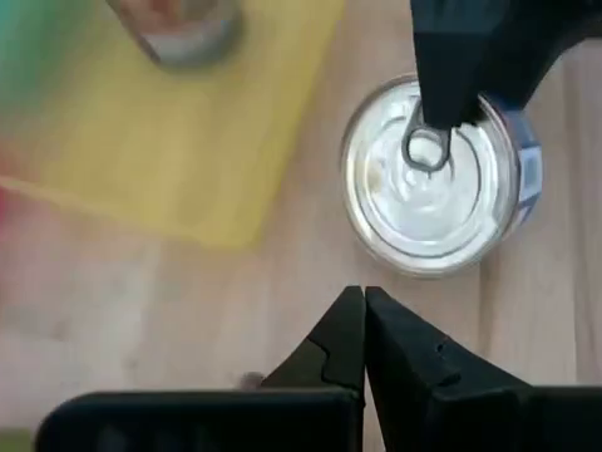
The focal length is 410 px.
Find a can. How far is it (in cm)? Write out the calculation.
Location: (186, 30)
Edge pixels: (132, 33), (238, 33)
Apparent size = 238 - 132 = 106 px
Physical size ~ 6.8 cm
Depth = focal length * physical size / apparent size = 410 * 6.8 / 106 = 26.3 cm
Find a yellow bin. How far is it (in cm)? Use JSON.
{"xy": [152, 146], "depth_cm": 26.2}
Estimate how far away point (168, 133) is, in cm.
26.3
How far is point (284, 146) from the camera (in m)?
0.250
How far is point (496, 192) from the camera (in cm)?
13.6
